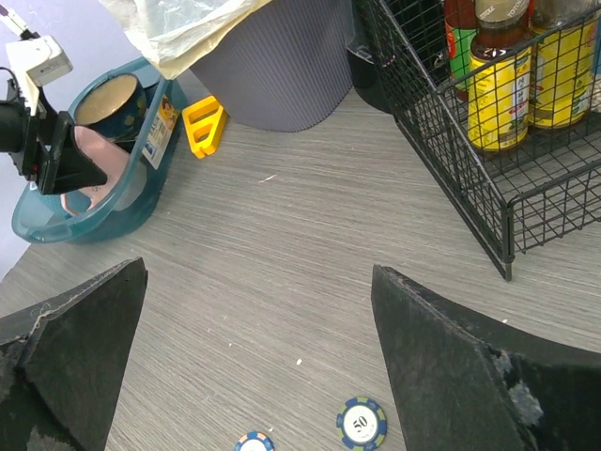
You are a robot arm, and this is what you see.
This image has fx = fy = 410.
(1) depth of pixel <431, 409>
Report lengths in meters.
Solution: 0.10
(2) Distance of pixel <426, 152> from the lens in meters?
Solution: 0.42
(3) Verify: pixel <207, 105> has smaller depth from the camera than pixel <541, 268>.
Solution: No.
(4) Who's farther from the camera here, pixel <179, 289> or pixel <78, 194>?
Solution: pixel <78, 194>
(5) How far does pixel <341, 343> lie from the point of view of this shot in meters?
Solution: 0.37
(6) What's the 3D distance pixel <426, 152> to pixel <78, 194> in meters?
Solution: 0.49
